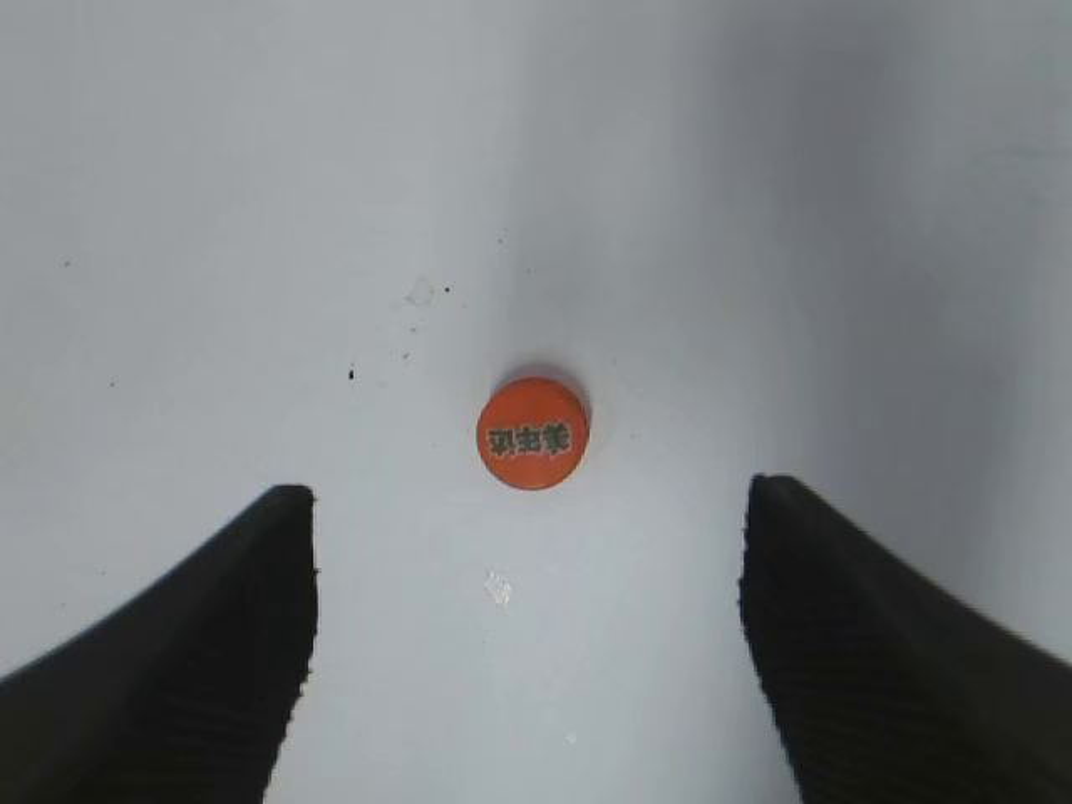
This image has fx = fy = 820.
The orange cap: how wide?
29 mm
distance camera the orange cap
212 mm
